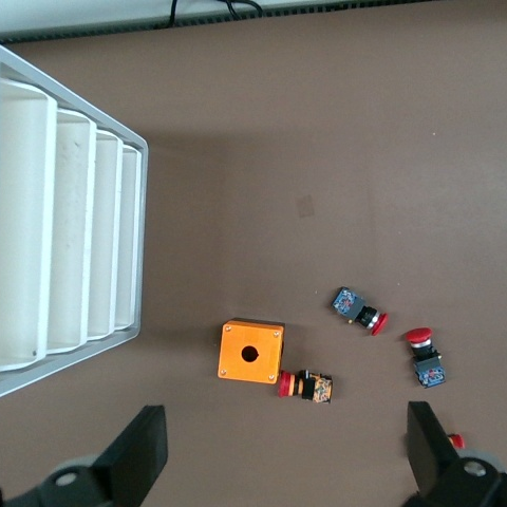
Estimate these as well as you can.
The gap from the gripper tips to the orange box at column 250, row 352 is around 15.5 inches.
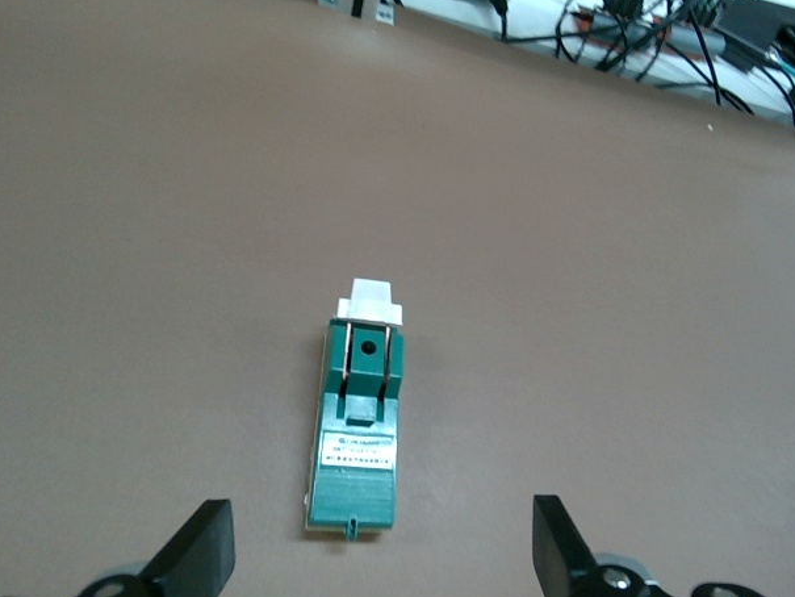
The gap from the gripper tips to the load switch at column 362, row 416 is around 4.3 inches.
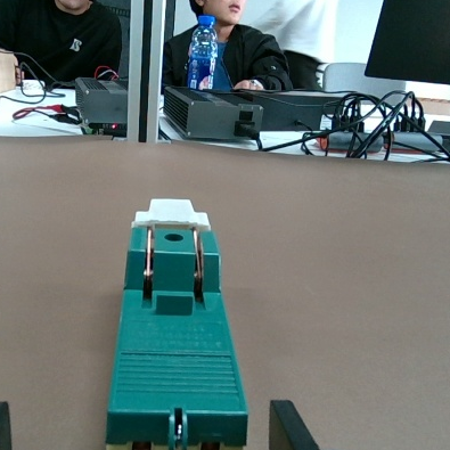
The gap from the gripper tips to the switch is around 1.2 inches.
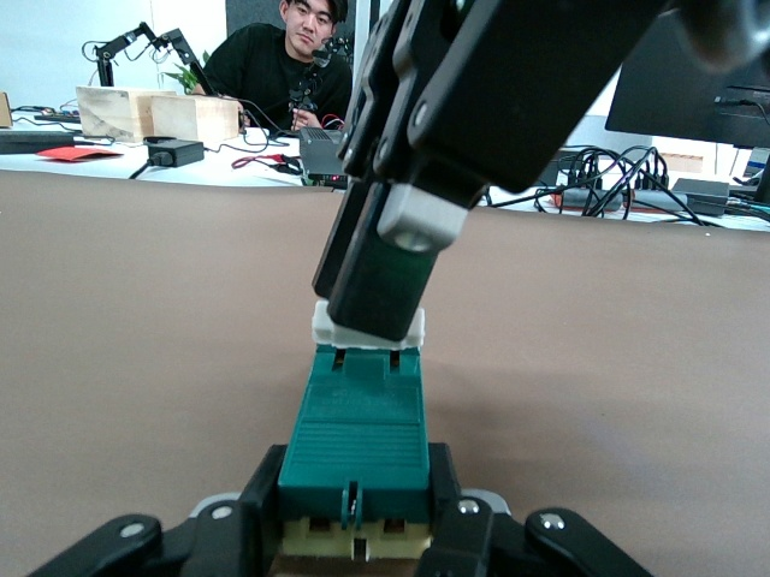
The gap from the gripper tips to the switch at column 359, row 423 is around 1.1 inches.
